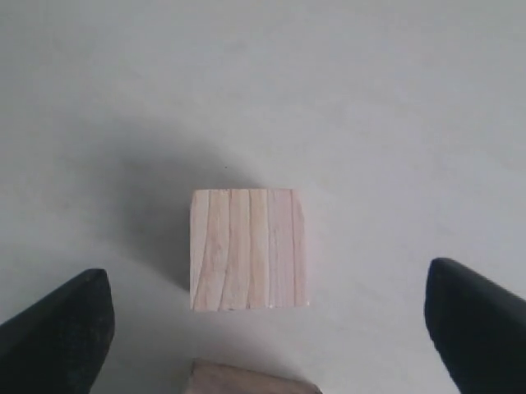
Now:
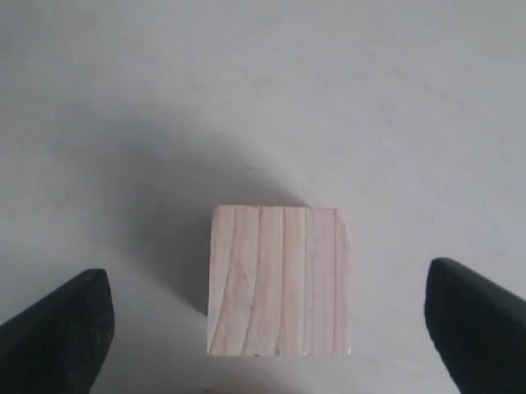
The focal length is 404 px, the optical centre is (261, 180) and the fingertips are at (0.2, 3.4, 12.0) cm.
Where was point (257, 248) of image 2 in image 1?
[229, 223]
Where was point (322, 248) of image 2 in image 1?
[282, 220]
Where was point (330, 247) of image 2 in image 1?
[288, 219]
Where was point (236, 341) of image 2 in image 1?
[214, 299]
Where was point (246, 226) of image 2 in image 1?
[218, 206]
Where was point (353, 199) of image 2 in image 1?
[315, 189]
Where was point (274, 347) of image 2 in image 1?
[245, 302]
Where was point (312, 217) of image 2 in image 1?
[273, 196]
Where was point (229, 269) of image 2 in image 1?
[206, 241]
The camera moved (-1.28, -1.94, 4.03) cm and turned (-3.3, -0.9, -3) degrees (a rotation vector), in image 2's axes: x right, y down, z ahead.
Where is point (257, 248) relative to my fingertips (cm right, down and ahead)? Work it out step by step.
Match in image 1: (229, 223)
Lens distortion: small
Without the rotation = (229, 223) rotated by (3.3, 0.9, 3) degrees = (234, 198)
Disparity in y = 198 - 248 = -50 px
Pixels from centre = 198 - 180 = 18 px
Depth = (focal length * move down - pixels from centre * move ahead) / disparity = (404 * (-1.94) - 18 * 4.03) / (-50) = (-783.76 - 72.54) / (-50) = -856.3 / (-50) = 17.1 cm
Right of the camera = (x - centre x) * depth / focal length = (257 - 261) * 17.1 / 404 = -0.2 cm
Down from the camera = (y - centre y) * depth / focal length = (248 - 180) * 17.1 / 404 = 2.9 cm
Offset = (right, down, depth) - fingertips = (-0.2, 2.9, 17.1) - (0.2, 3.4, 12.0) = (-0.4, -0.5, 5.1) cm
Would closing now pinch that exact spot? no
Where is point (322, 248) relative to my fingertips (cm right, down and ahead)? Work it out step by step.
Match in image 1: (282, 220)
Lens distortion: small
Without the rotation = (282, 220) rotated by (3.3, 0.9, 3) degrees = (287, 198)
Disparity in y = 198 - 248 = -50 px
Pixels from centre = 198 - 180 = 18 px
Depth = (focal length * move down - pixels from centre * move ahead) / disparity = (404 * (-1.94) - 18 * 4.03) / (-50) = (-783.76 - 72.54) / (-50) = -856.3 / (-50) = 17.1 cm
Right of the camera = (x - centre x) * depth / focal length = (322 - 261) * 17.1 / 404 = 2.6 cm
Down from the camera = (y - centre y) * depth / focal length = (248 - 180) * 17.1 / 404 = 2.9 cm
Offset = (right, down, depth) - fingertips = (2.6, 2.9, 17.1) - (0.2, 3.4, 12.0) = (2.4, -0.5, 5.1) cm
Would closing now pinch that exact spot? no
